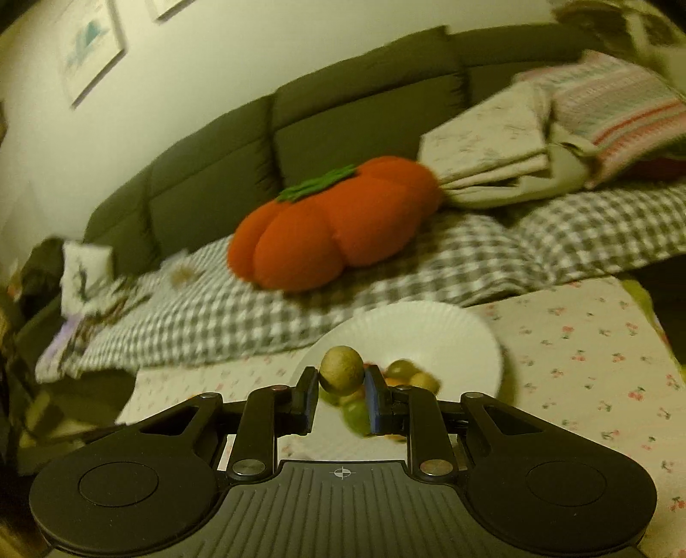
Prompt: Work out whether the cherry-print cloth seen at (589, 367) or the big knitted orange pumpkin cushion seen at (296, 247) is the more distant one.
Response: the big knitted orange pumpkin cushion

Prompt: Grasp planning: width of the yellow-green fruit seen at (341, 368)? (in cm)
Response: roughly 1.9 centimetres

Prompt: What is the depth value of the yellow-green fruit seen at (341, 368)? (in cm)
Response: roughly 13.1 centimetres

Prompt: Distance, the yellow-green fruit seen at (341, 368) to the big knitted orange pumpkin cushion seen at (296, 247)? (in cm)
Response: roughly 29.4 centimetres

